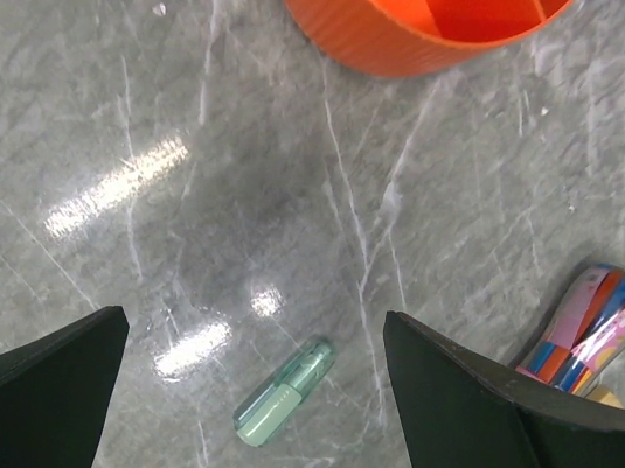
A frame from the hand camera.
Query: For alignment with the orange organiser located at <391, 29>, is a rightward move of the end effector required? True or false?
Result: true
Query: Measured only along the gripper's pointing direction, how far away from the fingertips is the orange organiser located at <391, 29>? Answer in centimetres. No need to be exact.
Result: 12
